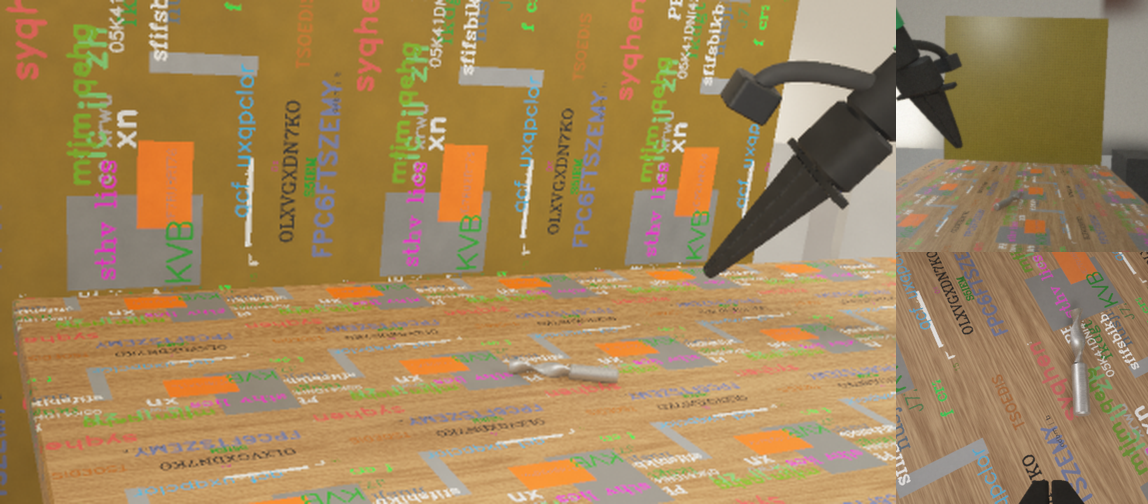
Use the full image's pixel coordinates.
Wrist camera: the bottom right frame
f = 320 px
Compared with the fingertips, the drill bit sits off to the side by 24mm to the right.
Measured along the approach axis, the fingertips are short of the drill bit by 129mm.
